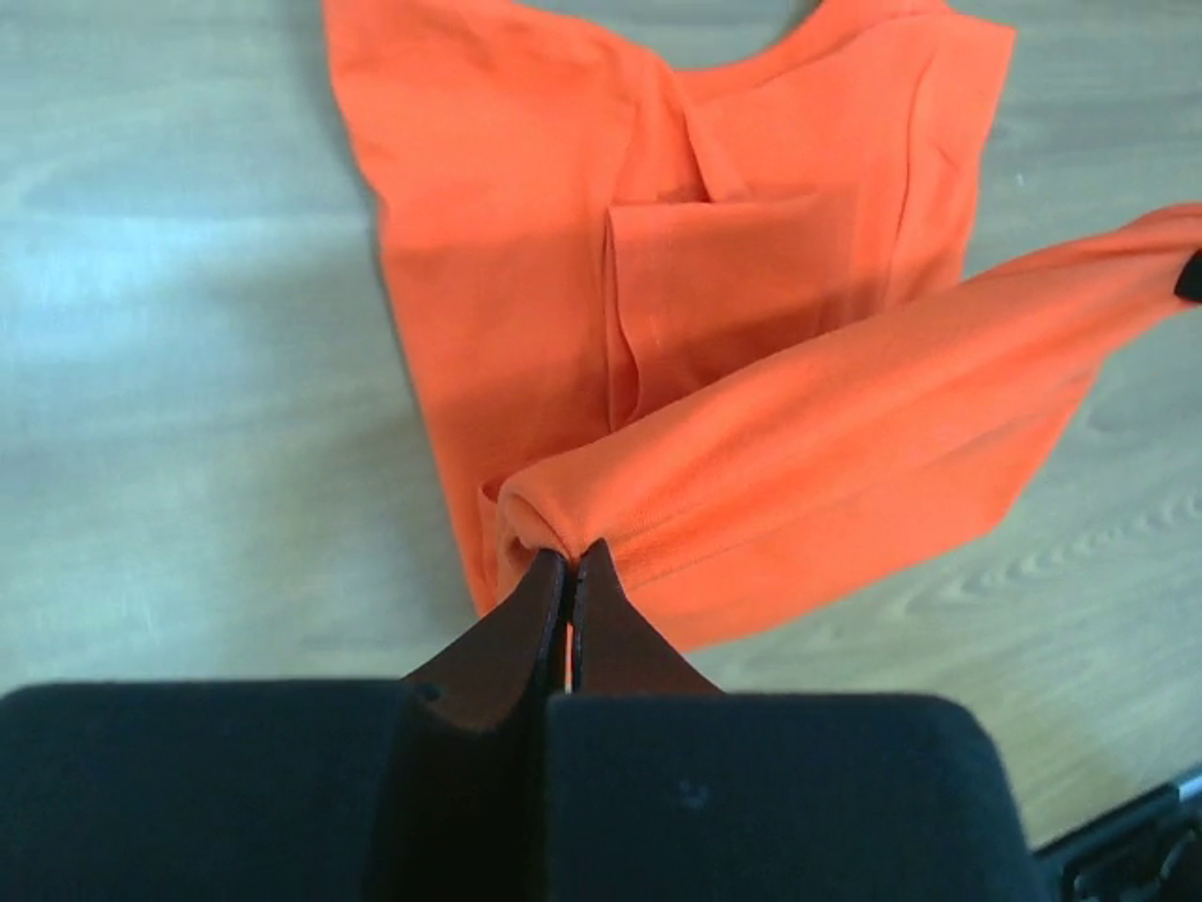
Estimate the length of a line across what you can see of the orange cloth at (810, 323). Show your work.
Real size ~ 22.3 cm
Edges: (399, 323), (1150, 323)
Size in pixels = 1150 - 399 = 751 px
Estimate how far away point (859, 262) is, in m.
0.284
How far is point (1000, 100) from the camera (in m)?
0.308
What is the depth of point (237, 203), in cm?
21.1
